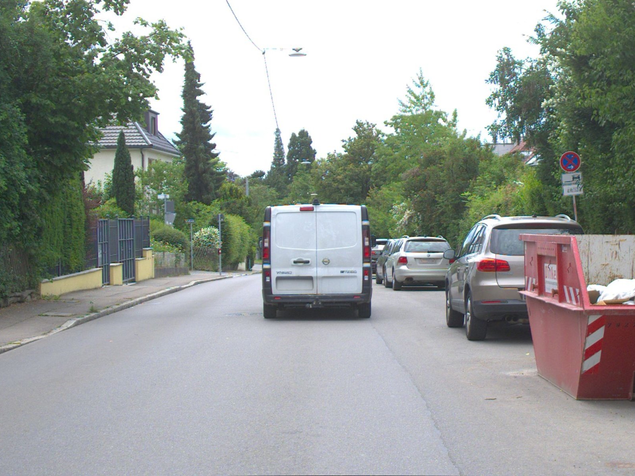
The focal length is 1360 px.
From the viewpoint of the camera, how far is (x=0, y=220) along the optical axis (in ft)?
80.0

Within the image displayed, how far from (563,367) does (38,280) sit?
17.7 m

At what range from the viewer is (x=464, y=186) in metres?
56.0

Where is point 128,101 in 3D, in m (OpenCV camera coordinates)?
(-3.74, -2.68, 26.97)

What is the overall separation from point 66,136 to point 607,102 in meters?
11.4

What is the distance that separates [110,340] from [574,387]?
9.07 metres

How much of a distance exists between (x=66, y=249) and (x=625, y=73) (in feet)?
49.1

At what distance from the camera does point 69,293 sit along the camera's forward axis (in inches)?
1250

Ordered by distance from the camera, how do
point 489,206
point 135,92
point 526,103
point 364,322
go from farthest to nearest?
point 489,206
point 526,103
point 135,92
point 364,322

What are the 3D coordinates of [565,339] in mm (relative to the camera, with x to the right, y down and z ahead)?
(2267, 924, 12395)

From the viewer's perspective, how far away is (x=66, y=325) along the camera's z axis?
22.8 meters

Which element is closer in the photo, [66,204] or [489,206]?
[66,204]

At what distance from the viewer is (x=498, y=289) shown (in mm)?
17443

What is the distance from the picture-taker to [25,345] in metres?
18.7

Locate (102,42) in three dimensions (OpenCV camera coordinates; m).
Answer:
(-4.46, -4.03, 28.27)

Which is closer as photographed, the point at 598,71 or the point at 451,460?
the point at 451,460

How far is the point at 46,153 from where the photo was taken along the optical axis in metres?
27.6

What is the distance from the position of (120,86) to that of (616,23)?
10222 millimetres

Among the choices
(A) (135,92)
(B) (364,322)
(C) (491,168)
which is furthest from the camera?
(C) (491,168)

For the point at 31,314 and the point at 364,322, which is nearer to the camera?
the point at 364,322

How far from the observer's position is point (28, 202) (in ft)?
84.3

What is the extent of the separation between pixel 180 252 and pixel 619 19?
3994cm

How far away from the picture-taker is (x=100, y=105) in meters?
27.7
